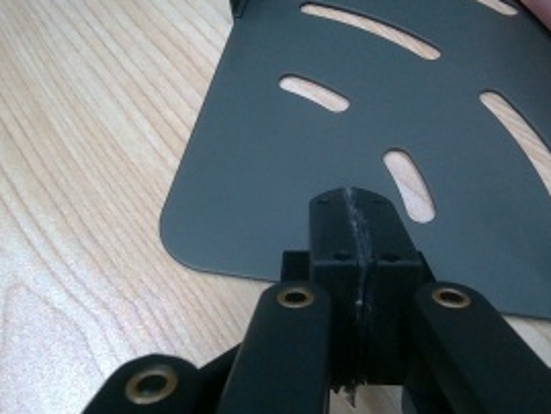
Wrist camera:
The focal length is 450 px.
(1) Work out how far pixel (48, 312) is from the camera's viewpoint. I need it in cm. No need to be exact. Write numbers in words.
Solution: Eleven centimetres.
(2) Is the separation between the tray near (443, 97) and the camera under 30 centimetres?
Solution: Yes.
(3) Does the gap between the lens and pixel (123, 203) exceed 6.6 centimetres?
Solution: Yes.
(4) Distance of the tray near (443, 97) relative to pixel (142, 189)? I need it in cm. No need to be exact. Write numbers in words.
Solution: Ten centimetres.
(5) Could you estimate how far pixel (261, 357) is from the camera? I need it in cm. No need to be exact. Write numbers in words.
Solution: Six centimetres.
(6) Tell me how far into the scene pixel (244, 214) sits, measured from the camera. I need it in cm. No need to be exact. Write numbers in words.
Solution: Twelve centimetres.
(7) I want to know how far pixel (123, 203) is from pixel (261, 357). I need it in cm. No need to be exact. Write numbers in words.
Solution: Eight centimetres.
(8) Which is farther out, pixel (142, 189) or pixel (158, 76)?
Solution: Pixel (158, 76).
